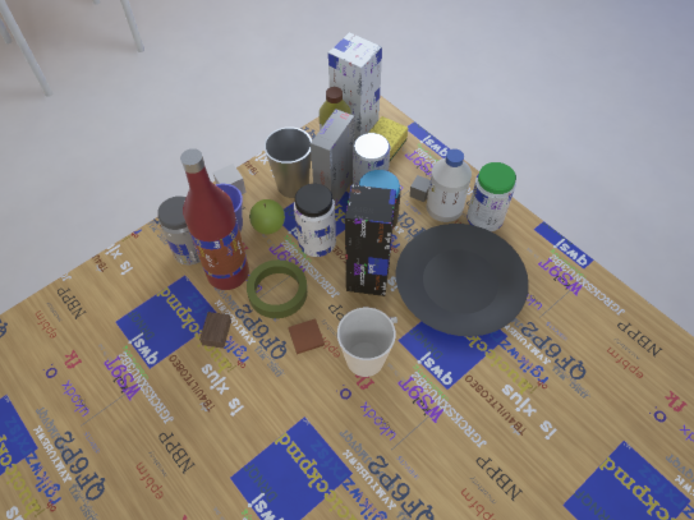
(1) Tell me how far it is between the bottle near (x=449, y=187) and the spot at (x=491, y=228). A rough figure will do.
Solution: 5 inches
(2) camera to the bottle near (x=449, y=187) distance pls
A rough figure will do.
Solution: 43 inches
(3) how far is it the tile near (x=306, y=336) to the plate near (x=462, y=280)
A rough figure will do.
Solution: 11 inches
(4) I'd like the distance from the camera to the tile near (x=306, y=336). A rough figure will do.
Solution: 41 inches
